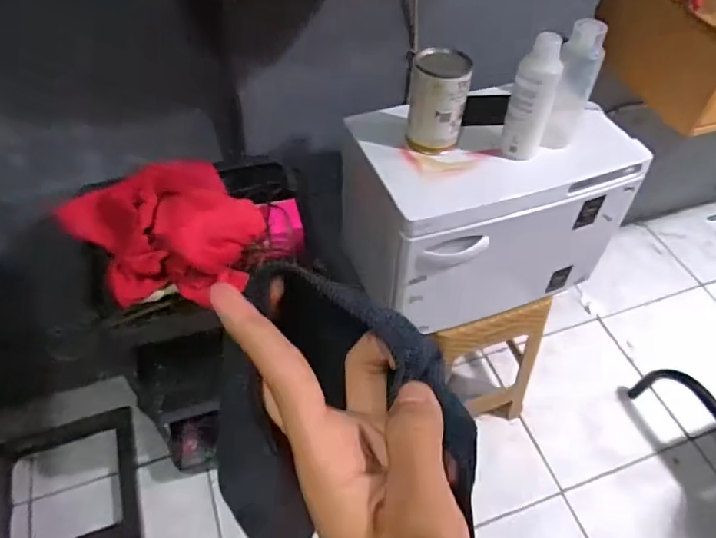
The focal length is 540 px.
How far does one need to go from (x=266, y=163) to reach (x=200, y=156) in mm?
124

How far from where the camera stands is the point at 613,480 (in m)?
1.324

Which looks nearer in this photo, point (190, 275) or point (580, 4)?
point (190, 275)

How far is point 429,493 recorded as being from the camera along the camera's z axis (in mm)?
183

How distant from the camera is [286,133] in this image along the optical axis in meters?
0.963

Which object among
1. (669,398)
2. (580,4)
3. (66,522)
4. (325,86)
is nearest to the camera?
(325,86)

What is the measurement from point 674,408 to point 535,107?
0.989 metres

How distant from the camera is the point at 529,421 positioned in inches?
55.63

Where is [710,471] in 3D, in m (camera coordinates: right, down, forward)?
(0.873, 0.502, 1.345)

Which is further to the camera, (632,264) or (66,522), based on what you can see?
(632,264)

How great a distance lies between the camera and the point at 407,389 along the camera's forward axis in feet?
0.714

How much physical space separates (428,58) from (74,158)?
653 mm

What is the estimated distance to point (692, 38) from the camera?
3.103 feet

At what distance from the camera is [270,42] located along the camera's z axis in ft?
2.932

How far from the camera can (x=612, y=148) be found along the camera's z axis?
89.3 centimetres

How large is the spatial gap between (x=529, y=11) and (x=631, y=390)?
3.325 ft

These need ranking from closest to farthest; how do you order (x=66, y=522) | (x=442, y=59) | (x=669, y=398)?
(x=442, y=59), (x=66, y=522), (x=669, y=398)

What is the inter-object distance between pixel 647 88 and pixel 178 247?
91.2cm

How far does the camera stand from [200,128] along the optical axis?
3.187 feet

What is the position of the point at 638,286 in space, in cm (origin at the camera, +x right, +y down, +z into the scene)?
(93.9, 5.8, 181.9)

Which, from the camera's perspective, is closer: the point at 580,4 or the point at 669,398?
the point at 580,4

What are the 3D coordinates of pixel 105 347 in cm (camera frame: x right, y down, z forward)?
(-68.3, 21.1, 146.8)

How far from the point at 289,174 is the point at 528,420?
90.7 centimetres
